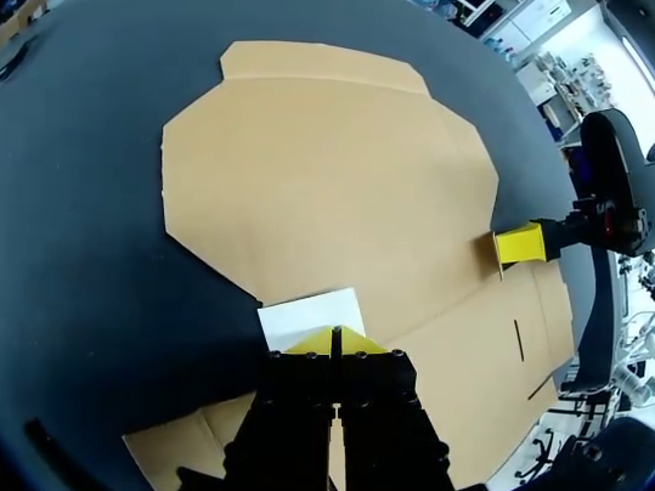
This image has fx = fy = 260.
Q: How far from the camera would you say the surface at <508, 54> is?
A: About 1993 mm.
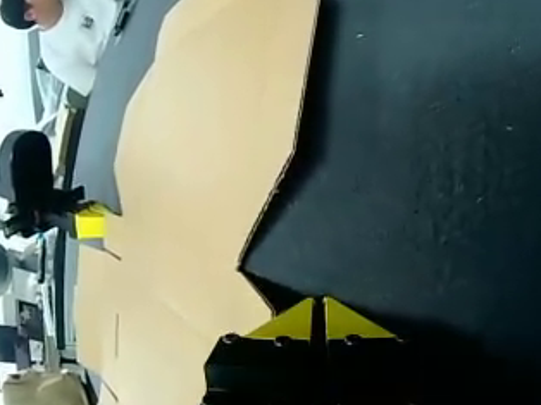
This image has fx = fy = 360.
Q: How far from the camera would you say the surface at <140, 174> is?
A: About 265 mm.
